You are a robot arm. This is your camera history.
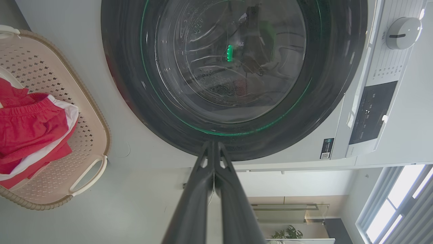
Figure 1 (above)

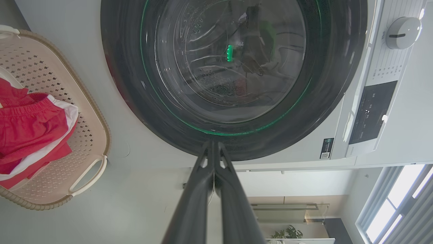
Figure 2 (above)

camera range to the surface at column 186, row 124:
405 mm.
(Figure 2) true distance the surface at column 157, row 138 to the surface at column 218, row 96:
206 mm.
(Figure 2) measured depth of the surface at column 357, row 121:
422 mm.
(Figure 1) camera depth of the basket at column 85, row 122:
373 mm.
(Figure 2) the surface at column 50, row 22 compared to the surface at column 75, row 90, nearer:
The surface at column 50, row 22.
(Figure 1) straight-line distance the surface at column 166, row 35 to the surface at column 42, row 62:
250 mm.
